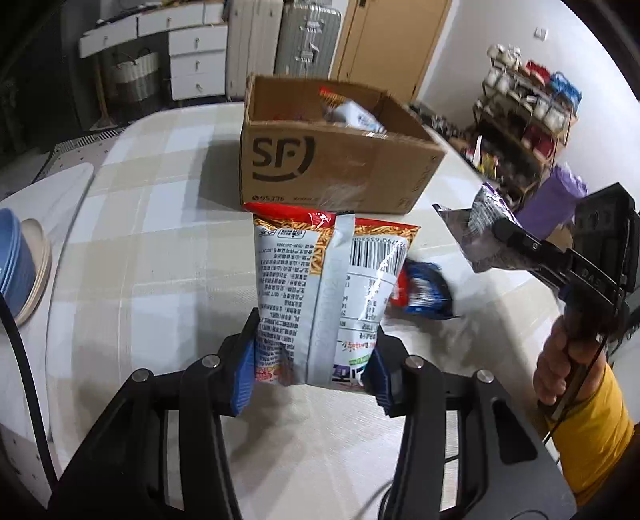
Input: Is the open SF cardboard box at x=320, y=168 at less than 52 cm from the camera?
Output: yep
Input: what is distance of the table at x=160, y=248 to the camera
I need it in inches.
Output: around 10 in
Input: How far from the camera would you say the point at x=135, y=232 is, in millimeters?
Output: around 254 mm
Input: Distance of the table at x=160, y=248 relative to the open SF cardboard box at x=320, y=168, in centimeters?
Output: around 20 cm
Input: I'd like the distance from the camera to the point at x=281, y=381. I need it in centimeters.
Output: around 9 cm
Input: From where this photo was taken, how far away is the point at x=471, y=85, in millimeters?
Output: around 1740 mm
